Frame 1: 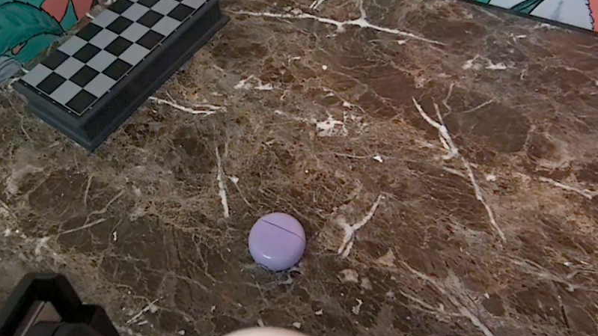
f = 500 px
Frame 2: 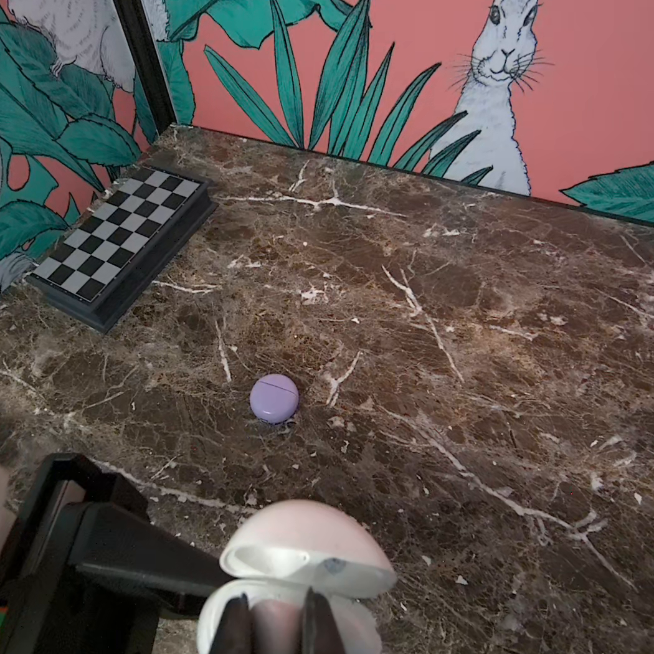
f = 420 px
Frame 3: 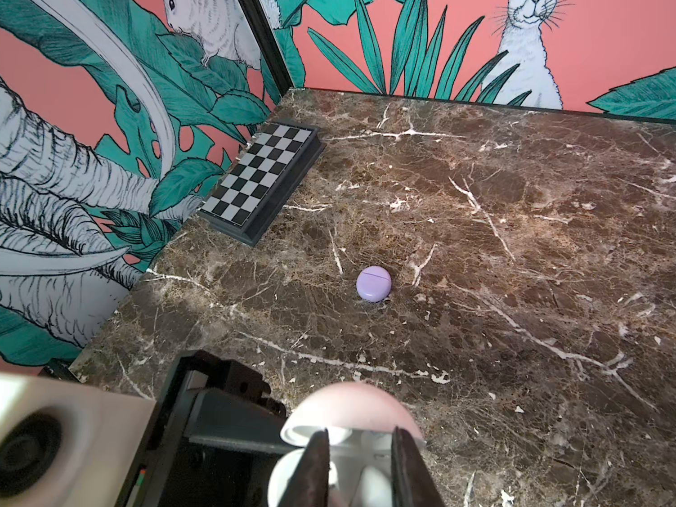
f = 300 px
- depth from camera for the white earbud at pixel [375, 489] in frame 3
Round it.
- Roughly 4 inches.
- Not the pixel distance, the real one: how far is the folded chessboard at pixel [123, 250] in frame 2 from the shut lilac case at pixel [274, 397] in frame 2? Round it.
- The distance is about 11 inches.
